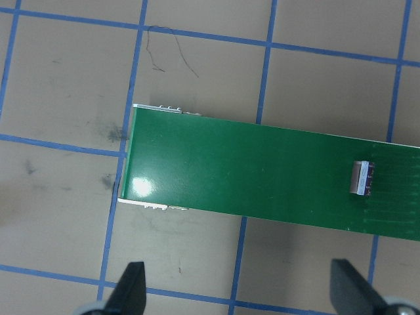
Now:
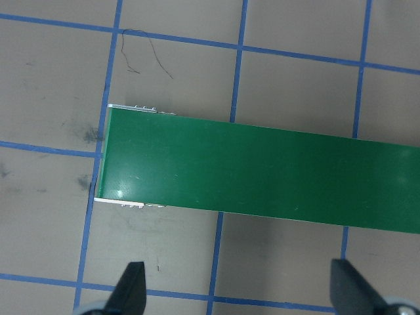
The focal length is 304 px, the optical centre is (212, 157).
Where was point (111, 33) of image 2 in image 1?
[136, 30]
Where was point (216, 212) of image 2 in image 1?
[240, 217]
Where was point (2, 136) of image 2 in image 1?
[29, 133]
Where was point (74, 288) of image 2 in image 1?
[97, 286]
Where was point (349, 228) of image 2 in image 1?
[379, 237]
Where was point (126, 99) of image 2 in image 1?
[151, 98]
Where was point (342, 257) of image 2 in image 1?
[372, 266]
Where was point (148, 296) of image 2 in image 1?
[168, 297]
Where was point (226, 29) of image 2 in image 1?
[254, 26]
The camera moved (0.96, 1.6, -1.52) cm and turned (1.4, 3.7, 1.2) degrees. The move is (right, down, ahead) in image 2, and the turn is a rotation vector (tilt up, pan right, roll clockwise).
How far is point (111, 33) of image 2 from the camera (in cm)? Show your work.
Match in image 1: (136, 30)
Lens distortion: small
Without the rotation = (136, 30) rotated by (-1.4, -3.7, -1.2) degrees = (113, 38)
Parallax in y = 38 - 33 = 5 px, too small to triangulate
Depth ~ 58.0 cm
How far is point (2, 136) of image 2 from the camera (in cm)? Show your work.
Match in image 1: (29, 133)
Lens distortion: small
Without the rotation = (29, 133) rotated by (-1.4, -3.7, -1.2) degrees = (1, 144)
Parallax in y = 144 - 136 = 8 px, too small to triangulate
Depth ~ 56.0 cm
